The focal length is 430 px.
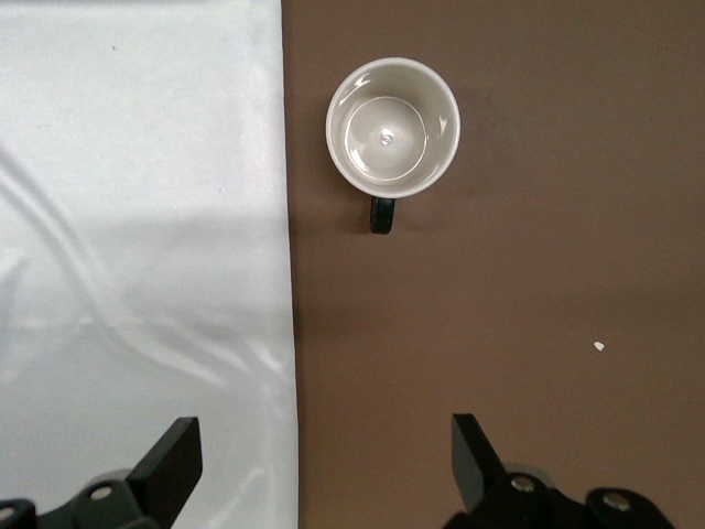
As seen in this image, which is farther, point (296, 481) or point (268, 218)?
point (296, 481)

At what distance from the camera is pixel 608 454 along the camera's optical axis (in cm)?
44.9

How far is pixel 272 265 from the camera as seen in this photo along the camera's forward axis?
1.341 ft

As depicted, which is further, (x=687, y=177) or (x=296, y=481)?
(x=296, y=481)

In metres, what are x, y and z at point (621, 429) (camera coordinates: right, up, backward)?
(0.279, -0.171, -0.442)

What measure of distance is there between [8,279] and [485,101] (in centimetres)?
48.4

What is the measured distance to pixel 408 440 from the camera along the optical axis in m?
0.449

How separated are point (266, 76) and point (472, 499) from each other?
1.186 feet

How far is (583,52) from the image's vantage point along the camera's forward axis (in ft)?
1.202

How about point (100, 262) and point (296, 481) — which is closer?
point (100, 262)

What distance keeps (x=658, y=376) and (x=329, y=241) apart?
1.178ft

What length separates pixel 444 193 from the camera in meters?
0.395

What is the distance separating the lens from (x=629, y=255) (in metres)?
0.403

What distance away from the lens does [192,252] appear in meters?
0.408

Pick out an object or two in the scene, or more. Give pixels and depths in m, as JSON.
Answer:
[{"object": "cloth", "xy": [131, 220], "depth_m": 0.402}, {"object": "white mug", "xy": [392, 128], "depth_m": 0.377}]

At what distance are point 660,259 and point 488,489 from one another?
0.398 m

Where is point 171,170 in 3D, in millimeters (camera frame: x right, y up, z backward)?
(-170, 89, -392)

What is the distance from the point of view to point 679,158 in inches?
15.09
